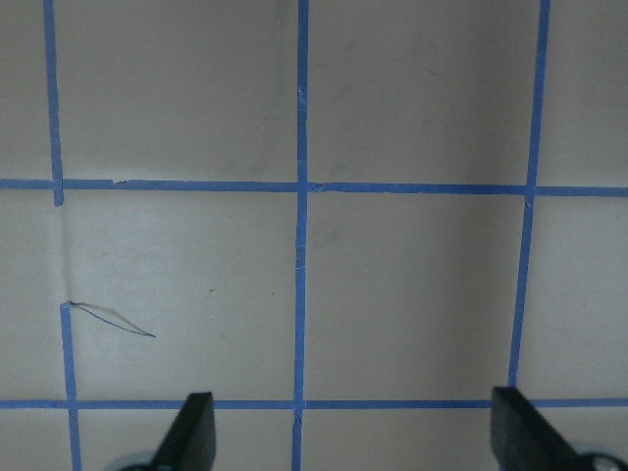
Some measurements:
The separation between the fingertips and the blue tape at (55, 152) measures 16.6 inches.
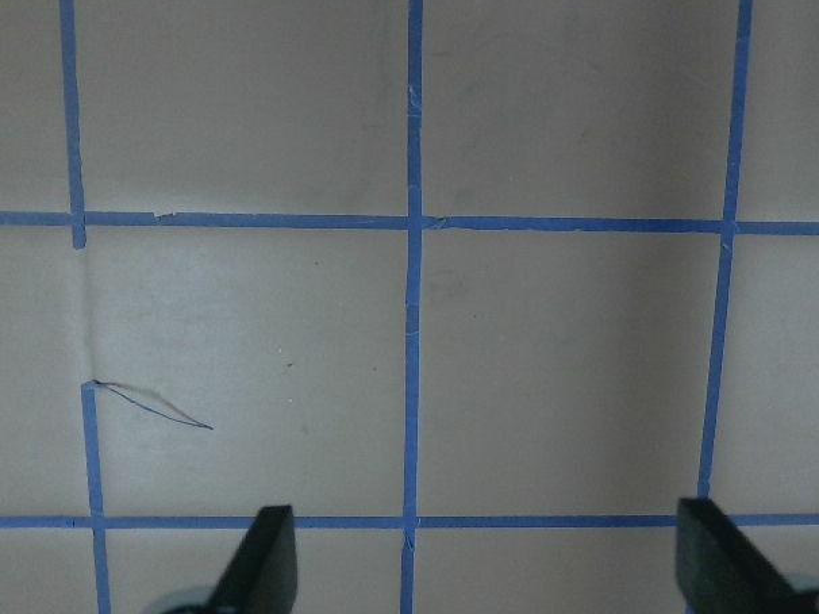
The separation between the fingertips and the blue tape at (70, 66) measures 17.4 inches.
